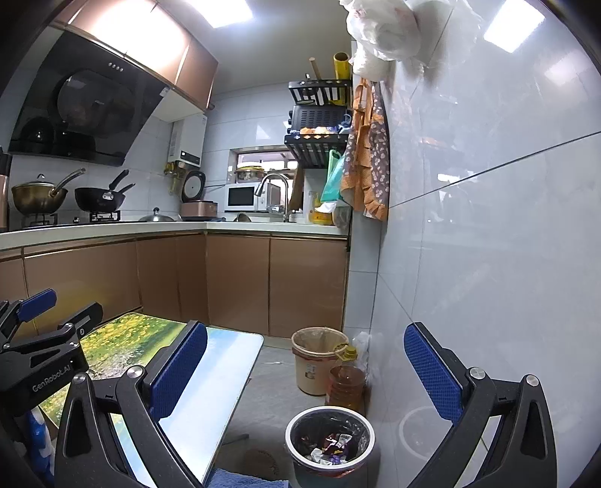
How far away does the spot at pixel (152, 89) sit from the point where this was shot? It's about 85.9 cm away.
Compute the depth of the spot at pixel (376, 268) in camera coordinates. It's 109.5 cm away.
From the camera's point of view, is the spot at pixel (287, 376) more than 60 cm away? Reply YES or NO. YES.
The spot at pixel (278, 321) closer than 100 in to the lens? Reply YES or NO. YES.
